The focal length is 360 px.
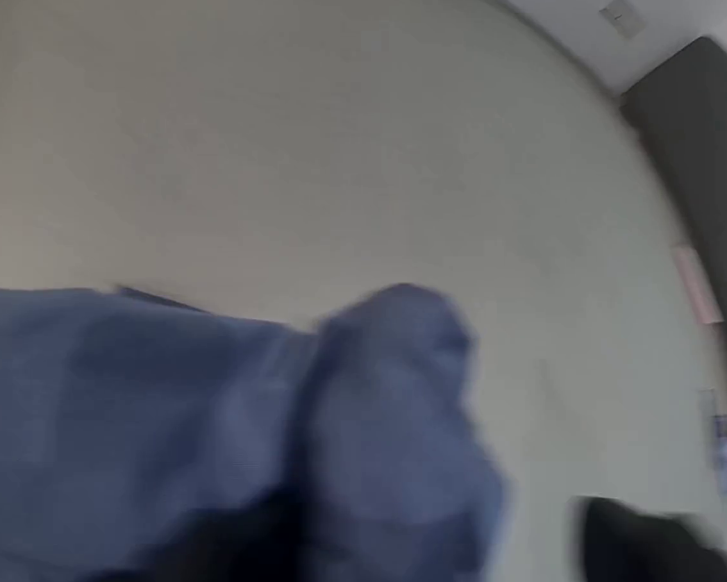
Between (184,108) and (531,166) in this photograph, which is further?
(531,166)

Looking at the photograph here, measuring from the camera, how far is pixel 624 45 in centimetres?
91.5

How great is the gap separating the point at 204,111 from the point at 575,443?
1.128ft

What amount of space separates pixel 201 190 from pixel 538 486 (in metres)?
0.268

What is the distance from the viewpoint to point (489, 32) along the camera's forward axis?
560 mm

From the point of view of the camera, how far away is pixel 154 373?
0.113 meters

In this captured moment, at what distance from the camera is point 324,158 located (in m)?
0.226

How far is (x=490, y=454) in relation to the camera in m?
0.186

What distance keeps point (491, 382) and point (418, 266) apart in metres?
0.085

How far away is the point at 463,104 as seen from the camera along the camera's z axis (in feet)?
1.146

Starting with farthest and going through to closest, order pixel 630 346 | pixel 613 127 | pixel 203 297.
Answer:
pixel 613 127 > pixel 630 346 > pixel 203 297

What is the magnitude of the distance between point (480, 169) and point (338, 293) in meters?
0.197

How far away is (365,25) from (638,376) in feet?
1.622

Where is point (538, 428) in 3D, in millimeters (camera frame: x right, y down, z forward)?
(116, 92, 213)

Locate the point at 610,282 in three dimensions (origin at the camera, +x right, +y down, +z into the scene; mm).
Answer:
(279, -17, 351)

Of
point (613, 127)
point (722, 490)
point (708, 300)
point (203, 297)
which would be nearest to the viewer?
point (203, 297)

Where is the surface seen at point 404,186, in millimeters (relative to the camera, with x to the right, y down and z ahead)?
(27, -73, 248)

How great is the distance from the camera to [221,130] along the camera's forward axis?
0.662ft

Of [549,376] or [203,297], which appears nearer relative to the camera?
[203,297]

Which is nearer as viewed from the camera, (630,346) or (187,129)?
(187,129)

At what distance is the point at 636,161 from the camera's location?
75.2cm

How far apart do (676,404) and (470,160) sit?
0.418 metres

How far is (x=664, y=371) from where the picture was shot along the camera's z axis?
1.155 ft
